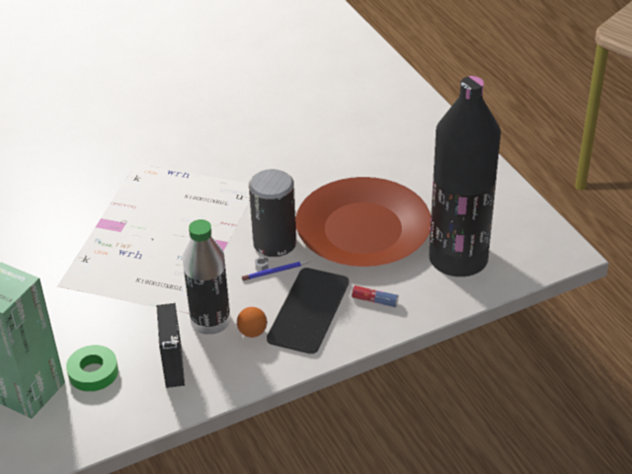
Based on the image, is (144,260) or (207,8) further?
(207,8)

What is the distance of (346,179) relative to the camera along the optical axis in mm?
1905

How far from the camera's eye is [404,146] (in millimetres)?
1996

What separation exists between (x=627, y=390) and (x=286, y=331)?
1179 mm

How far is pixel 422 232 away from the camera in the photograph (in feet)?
5.95

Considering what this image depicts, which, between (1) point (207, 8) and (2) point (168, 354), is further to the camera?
(1) point (207, 8)

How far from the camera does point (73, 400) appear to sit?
1607 mm

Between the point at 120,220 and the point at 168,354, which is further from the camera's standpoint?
the point at 120,220

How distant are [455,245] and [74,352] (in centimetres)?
55.1

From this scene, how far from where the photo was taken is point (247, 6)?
2.33 meters

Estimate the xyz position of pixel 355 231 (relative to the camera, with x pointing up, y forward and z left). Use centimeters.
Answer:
(0.8, 183.7, -5.9)

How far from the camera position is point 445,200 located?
1681 millimetres

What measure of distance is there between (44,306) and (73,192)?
43.2 cm

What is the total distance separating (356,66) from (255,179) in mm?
503

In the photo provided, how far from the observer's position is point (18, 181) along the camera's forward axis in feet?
6.40

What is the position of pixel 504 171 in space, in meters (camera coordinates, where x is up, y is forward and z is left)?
(0.105, 1.942, -0.301)

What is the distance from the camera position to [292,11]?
231.3cm
